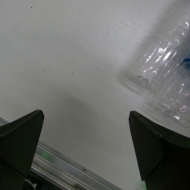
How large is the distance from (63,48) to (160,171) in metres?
0.26

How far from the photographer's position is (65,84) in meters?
0.30

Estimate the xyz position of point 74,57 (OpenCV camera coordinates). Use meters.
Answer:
(-0.039, -0.072, 0.295)

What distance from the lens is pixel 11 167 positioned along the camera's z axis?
3.61 inches

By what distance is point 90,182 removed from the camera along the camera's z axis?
0.34 m

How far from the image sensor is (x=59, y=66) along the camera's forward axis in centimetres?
29.8

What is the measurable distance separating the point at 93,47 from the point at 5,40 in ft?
0.57

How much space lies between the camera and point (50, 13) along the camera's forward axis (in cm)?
28.4

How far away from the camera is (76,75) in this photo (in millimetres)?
300

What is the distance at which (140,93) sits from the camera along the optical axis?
29.9cm

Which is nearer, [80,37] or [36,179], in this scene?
[80,37]

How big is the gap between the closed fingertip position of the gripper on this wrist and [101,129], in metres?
0.17

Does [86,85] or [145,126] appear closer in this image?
[145,126]

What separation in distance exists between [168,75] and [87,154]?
0.731 ft

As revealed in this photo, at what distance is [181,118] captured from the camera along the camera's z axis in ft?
0.99

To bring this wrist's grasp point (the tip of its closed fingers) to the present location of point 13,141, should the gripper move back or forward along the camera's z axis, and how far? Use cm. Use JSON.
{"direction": "back", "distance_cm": 5.4}

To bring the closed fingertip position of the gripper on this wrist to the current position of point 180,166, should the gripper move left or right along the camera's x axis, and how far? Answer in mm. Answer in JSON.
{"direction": "right", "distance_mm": 45}

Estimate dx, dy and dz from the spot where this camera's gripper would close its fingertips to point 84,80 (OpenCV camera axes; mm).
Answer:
(-11, -45, 151)

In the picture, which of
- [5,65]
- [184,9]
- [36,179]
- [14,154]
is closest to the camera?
[14,154]

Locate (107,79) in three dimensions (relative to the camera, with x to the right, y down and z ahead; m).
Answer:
(0.024, -0.031, 0.298)

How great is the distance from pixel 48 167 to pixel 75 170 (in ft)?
0.20

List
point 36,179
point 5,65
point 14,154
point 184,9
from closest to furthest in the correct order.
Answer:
point 14,154, point 184,9, point 5,65, point 36,179

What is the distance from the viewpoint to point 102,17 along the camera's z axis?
0.923ft

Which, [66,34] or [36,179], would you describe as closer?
[66,34]

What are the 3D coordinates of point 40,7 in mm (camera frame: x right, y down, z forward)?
(-101, -161, 283)

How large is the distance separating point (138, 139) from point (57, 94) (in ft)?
0.72

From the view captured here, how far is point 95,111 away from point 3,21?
24.6 cm
